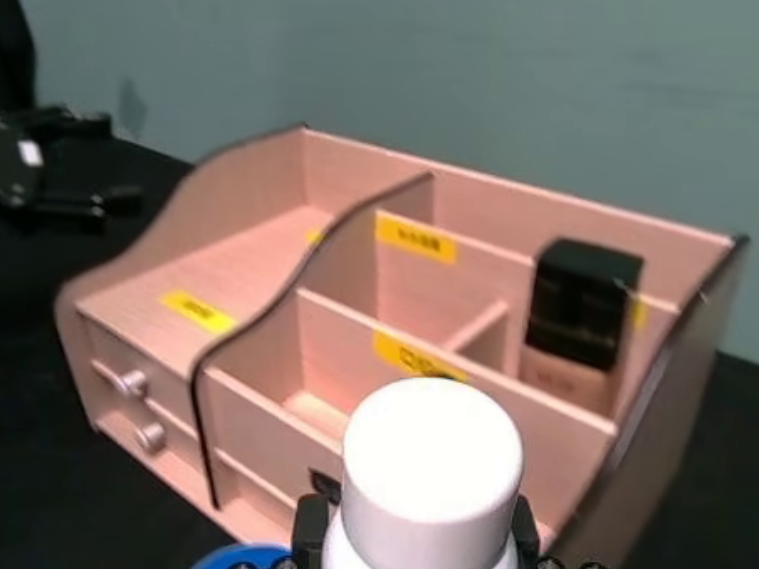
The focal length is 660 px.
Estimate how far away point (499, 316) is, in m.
0.305
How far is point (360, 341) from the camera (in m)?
0.296
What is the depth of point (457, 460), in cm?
12.1
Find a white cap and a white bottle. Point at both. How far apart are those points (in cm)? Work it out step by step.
White cap: pixel (432, 448), depth ≈ 12.4 cm
White bottle: pixel (417, 549), depth ≈ 11.6 cm
Gap in the image plane ≈ 1.7 cm
Depth gap = 12.4 − 11.6 = 0.8 cm
Total distance = √(gap in the image plane² + depth gap²) = √(1.7² + 0.8²) = 1.9 cm
